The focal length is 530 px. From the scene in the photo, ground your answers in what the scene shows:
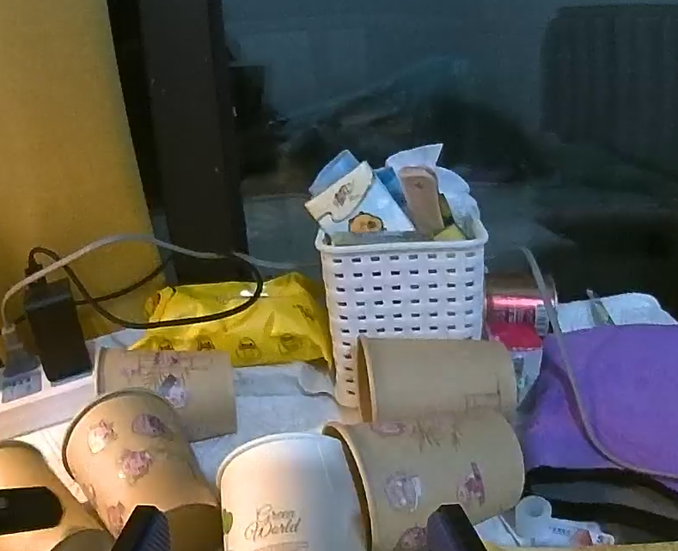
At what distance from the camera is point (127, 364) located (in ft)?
0.950

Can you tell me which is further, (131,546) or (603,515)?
(603,515)

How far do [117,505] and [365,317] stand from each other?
0.183 m

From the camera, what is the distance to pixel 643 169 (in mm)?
547

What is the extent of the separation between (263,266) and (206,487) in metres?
0.226

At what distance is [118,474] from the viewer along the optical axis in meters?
0.217

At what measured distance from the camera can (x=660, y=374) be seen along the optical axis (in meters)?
0.276

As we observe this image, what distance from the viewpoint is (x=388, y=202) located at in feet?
1.102

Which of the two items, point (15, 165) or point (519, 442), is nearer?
point (519, 442)

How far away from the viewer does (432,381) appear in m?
0.262

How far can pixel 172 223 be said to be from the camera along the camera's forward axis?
0.418m

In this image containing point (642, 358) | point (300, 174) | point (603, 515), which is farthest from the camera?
point (300, 174)

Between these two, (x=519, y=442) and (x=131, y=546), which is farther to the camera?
(x=519, y=442)

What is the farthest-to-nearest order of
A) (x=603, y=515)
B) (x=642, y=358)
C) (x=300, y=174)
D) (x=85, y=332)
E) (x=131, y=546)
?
(x=300, y=174) → (x=85, y=332) → (x=642, y=358) → (x=603, y=515) → (x=131, y=546)

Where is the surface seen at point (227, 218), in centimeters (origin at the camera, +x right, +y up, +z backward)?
(-9.2, 4.9, -42.9)

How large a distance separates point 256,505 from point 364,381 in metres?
0.125

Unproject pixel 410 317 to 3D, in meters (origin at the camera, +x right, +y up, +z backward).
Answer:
(0.044, -0.025, -0.322)

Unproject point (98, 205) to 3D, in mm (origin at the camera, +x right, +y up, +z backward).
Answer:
(-182, 59, -373)

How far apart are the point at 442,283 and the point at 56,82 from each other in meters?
0.304

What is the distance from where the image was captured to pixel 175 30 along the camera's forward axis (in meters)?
0.372

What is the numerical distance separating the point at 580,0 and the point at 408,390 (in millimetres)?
460

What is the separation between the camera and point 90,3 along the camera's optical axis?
0.310m

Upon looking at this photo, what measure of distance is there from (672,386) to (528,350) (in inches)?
3.74
